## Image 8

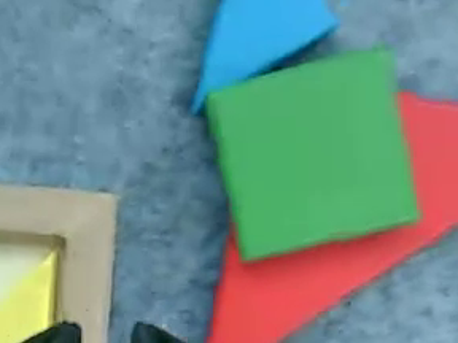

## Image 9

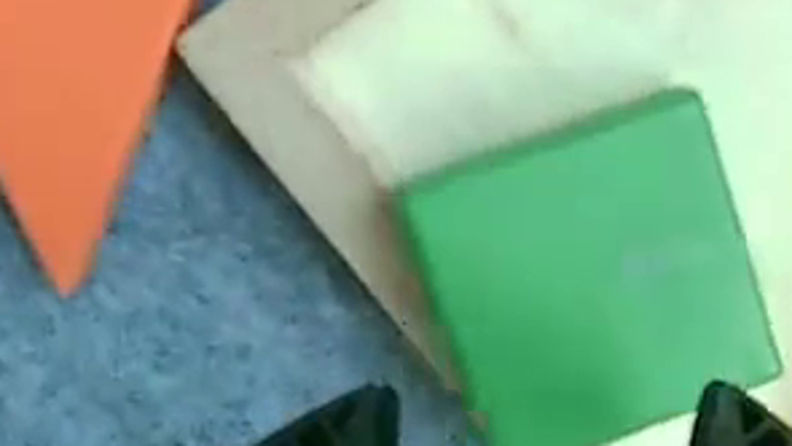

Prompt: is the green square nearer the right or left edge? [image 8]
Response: right

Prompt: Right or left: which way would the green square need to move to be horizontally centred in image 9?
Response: left

